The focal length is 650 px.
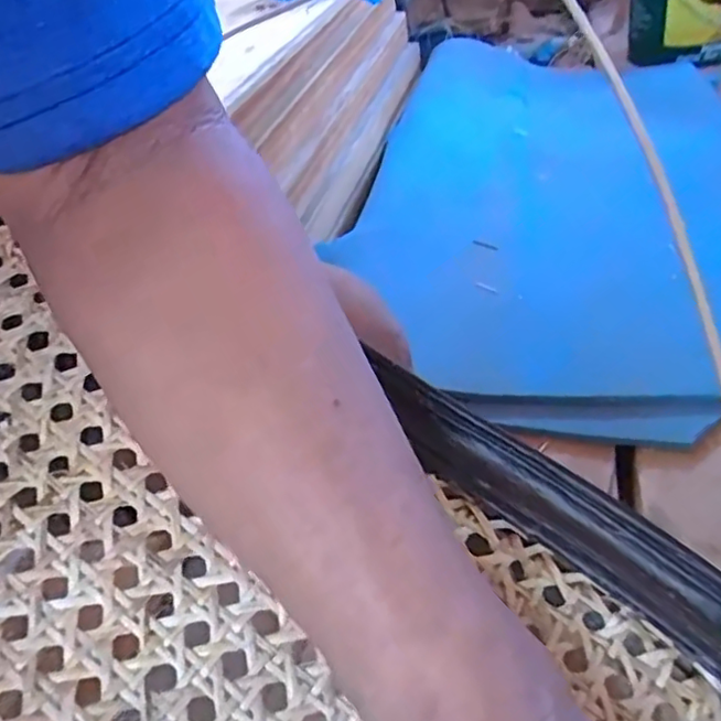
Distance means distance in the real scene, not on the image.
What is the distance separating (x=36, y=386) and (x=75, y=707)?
10.9cm

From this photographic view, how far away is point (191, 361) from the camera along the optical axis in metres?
0.191

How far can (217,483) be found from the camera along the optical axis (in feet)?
0.621

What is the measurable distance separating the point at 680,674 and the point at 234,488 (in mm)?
154

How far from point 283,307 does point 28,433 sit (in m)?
0.114

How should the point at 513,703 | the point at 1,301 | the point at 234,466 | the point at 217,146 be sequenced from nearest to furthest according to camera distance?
the point at 513,703 < the point at 234,466 < the point at 217,146 < the point at 1,301

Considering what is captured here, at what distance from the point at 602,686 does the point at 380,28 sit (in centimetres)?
145.1

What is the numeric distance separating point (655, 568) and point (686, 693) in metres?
0.037

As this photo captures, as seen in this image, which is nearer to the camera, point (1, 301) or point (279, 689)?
point (279, 689)

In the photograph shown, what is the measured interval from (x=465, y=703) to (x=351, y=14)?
1.270 metres

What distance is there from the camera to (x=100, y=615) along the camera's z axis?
21.2cm

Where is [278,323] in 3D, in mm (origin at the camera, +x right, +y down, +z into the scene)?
(-24, -11, 190)

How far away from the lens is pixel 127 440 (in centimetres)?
24.0

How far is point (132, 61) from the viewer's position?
19.5 centimetres

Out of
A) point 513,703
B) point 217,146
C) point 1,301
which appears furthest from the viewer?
point 1,301

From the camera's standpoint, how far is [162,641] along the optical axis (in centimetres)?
20.9

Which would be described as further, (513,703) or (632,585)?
(632,585)

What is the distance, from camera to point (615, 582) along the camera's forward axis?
8.75 inches

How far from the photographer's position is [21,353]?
0.841 feet

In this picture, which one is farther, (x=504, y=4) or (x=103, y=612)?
(x=504, y=4)

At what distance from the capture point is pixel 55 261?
0.670 ft

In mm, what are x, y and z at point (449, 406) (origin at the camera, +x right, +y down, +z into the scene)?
(33, 16, 244)

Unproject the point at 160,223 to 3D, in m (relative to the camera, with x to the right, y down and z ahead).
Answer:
(-0.060, -0.042, 0.197)
